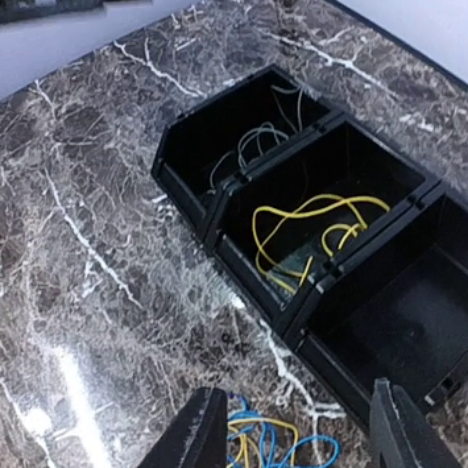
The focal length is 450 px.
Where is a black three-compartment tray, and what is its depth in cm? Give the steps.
Pixel: (405, 301)
Edges: (260, 311), (406, 158)
Apparent size = sqrt((406 - 260)^2 + (311 - 158)^2) = 211 px
Actual size ≈ 18.0 cm
Depth = focal length * actual size / apparent size = 450 * 18.0 / 211 = 38.4 cm
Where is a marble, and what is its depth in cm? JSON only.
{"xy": [91, 311], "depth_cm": 40.5}
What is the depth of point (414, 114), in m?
0.54
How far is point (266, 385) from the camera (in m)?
0.35
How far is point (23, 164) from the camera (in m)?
0.56
